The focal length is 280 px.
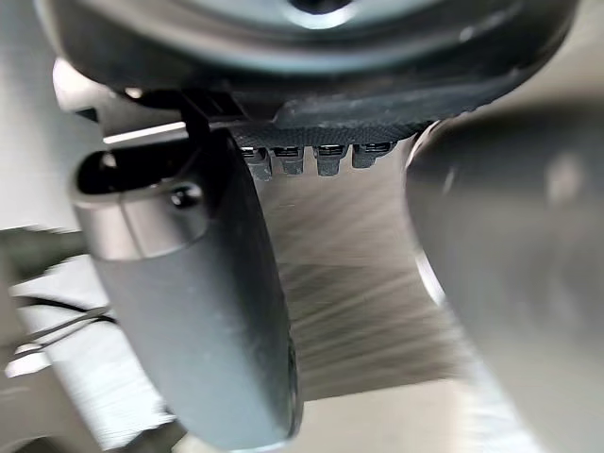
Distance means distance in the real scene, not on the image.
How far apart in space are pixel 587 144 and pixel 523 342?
3.38 inches

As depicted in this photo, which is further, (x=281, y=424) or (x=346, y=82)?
(x=281, y=424)

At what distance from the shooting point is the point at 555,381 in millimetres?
121

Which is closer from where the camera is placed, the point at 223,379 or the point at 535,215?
the point at 223,379

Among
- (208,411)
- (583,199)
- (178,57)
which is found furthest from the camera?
(583,199)

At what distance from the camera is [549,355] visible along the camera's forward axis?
0.394ft

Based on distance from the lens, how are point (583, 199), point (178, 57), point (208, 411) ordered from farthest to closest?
1. point (583, 199)
2. point (208, 411)
3. point (178, 57)

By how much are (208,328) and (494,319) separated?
13.9cm

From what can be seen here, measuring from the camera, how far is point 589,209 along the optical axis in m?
0.10

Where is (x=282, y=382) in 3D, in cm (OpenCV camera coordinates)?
(-0.7, 4.2, 7.9)

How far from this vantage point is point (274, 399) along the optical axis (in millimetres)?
76

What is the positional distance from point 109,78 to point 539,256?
14.8 cm

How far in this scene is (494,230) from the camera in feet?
0.42

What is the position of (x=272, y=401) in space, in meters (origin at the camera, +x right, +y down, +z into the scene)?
(-0.010, 0.046, 0.076)

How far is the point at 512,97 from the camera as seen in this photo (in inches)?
4.83

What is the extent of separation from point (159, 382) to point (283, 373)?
3.1 centimetres

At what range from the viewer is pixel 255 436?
7.9 centimetres

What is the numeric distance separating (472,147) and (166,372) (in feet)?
0.49

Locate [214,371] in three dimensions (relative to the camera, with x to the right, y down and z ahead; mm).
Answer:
(-22, 32, 65)

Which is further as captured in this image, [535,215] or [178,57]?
[535,215]

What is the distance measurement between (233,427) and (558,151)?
143mm

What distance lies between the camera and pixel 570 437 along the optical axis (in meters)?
0.12

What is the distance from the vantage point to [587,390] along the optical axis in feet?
0.36
